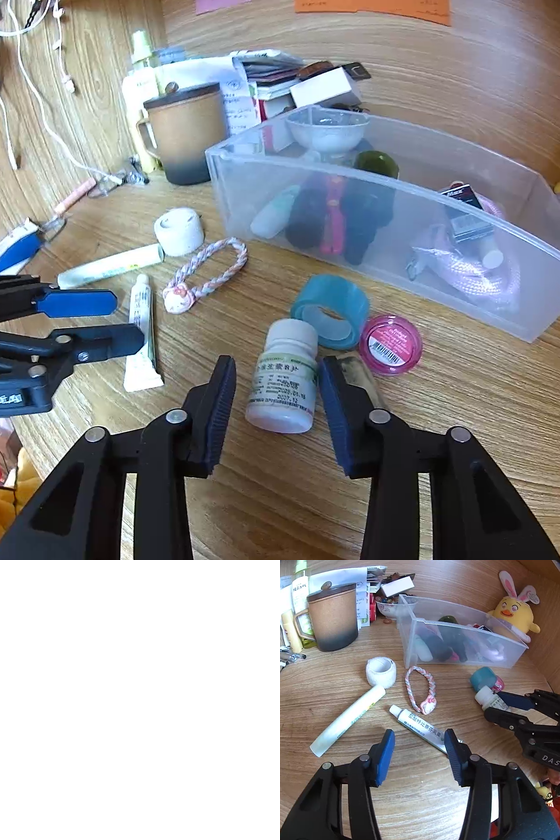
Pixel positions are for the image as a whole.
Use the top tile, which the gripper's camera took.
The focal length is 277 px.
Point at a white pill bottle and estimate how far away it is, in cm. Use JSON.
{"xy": [285, 379], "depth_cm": 11.1}
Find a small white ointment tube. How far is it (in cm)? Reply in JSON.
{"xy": [142, 369], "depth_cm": 14.5}
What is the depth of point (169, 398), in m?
0.135
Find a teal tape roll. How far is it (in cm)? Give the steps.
Position in the image: (329, 313)
Edges: (297, 295), (363, 326)
Size in pixels = √((363 − 297)² + (326 − 295)²) = 73 px
Actual size ≈ 3.6 cm
Distance = focal length × actual size ÷ size in pixels = 277 × 3.6 ÷ 73 = 13.7 cm
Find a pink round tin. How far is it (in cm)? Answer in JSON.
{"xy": [390, 344], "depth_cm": 13.3}
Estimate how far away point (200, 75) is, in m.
0.239
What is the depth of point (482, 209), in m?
0.138
